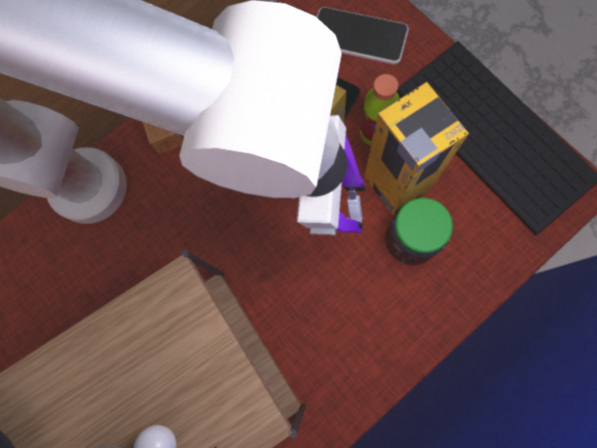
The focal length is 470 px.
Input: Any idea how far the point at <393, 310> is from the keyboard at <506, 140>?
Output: 30.5 cm.
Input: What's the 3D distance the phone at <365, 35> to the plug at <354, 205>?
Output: 35.9 cm.
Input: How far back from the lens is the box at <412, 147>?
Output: 50.2 cm.
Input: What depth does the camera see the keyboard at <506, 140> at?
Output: 70.7 cm.
